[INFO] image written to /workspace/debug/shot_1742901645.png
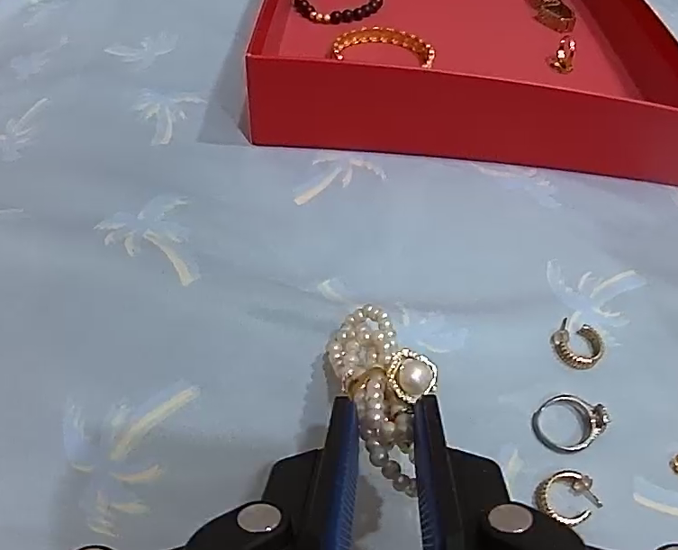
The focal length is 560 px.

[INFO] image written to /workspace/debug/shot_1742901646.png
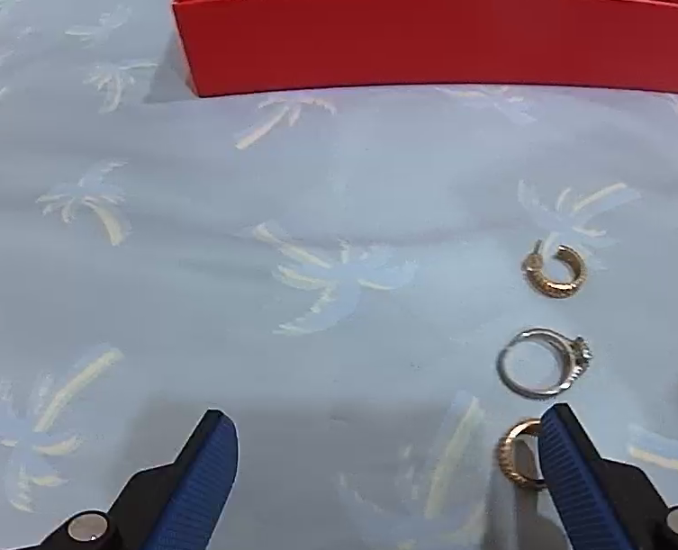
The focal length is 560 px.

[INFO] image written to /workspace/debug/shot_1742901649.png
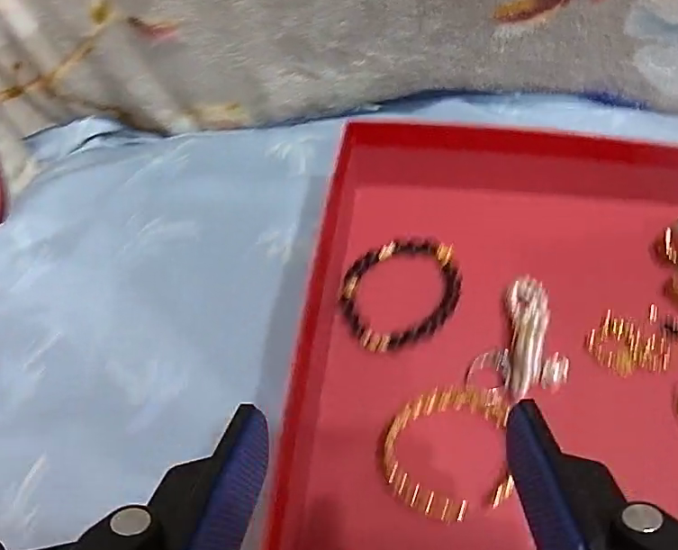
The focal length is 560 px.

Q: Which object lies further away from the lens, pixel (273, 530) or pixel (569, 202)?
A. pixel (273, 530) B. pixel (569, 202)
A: B
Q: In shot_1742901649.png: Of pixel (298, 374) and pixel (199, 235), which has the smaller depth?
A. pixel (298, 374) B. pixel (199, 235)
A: A
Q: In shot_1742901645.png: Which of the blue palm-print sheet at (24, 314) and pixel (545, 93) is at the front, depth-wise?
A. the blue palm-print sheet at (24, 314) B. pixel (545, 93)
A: A
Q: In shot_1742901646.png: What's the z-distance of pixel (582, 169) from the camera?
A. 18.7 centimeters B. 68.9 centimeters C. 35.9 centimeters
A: A
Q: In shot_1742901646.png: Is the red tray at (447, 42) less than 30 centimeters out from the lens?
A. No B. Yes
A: B
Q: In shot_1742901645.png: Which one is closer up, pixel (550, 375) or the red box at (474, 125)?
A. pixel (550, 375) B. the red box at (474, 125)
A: A
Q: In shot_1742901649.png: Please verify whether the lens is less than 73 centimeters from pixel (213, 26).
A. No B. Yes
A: B
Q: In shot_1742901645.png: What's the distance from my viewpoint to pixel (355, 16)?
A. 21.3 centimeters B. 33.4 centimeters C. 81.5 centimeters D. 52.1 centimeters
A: B
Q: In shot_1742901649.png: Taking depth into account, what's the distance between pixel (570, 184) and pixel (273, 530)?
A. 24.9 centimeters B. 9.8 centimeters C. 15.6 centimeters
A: A
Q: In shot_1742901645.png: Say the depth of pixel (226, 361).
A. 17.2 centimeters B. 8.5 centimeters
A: A
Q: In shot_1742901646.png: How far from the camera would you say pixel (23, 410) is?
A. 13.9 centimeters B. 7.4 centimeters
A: A
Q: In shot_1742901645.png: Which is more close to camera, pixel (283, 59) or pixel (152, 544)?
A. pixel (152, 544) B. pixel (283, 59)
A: A
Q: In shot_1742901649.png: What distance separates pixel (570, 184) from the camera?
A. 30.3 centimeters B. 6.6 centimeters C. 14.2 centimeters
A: A
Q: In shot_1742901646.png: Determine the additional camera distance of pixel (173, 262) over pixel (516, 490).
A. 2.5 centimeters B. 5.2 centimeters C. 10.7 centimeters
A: B
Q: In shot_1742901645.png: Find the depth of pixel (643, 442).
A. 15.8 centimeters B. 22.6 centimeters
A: A
